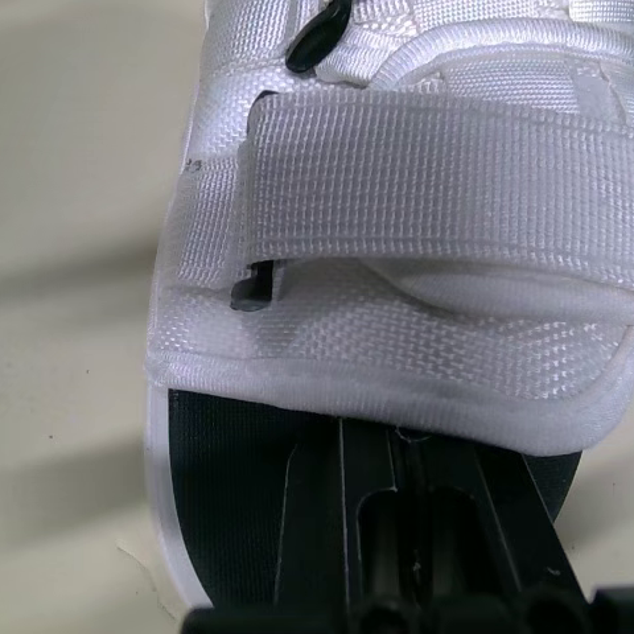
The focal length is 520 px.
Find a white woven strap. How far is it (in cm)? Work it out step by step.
Pixel: (354, 172)
Opposite edges: (463, 260), (470, 99)
Size in the image = sqrt((470 - 463)**2 + (260 - 99)**2) = 161 px
Real size ~ 1.9 cm
Distance from the camera = focal length * real size / size in the image = 520 * 1.9 / 161 = 6.1 cm
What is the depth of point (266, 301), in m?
0.074
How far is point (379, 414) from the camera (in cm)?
6.7
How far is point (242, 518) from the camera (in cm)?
9.3
